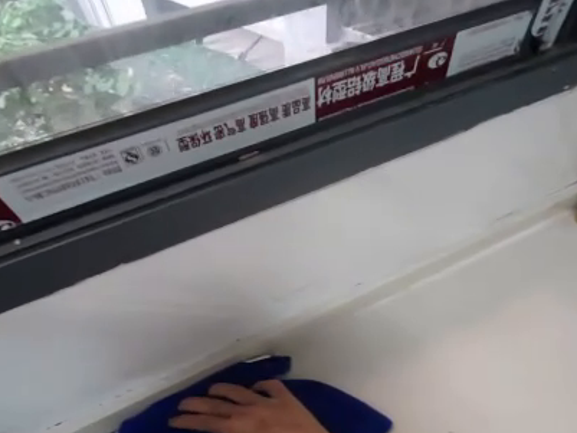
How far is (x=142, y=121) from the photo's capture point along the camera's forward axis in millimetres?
296

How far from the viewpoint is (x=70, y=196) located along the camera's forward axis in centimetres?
29.3

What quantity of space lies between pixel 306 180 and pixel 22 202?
0.180m

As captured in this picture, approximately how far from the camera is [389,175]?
495 millimetres

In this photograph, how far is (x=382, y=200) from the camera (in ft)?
1.636

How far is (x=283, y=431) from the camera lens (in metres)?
0.352

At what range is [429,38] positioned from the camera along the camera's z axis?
384mm

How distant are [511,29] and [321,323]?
367 mm

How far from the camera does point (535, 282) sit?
2.015 ft

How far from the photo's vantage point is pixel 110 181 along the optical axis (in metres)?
0.302

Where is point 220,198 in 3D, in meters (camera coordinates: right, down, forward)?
(-0.044, -0.014, 0.316)

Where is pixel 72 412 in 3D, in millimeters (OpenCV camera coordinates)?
(-196, 229, 377)

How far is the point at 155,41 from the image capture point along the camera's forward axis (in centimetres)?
28.0

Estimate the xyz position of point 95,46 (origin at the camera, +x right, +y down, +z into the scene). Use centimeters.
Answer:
(-9.8, -11.0, 26.9)
